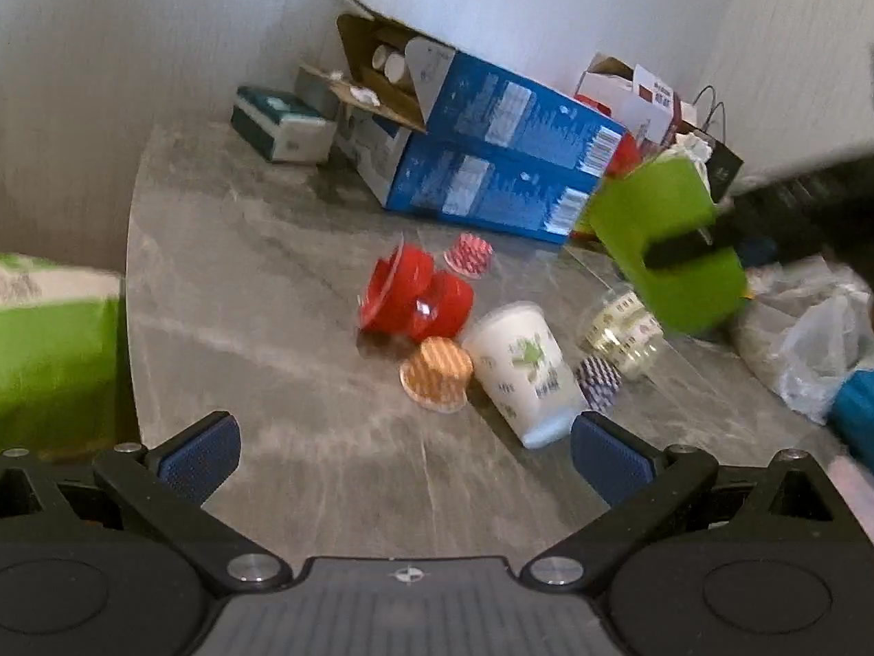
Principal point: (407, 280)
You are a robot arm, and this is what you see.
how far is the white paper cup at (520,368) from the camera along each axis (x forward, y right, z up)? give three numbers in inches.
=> (12.7, 3.0, -1.7)
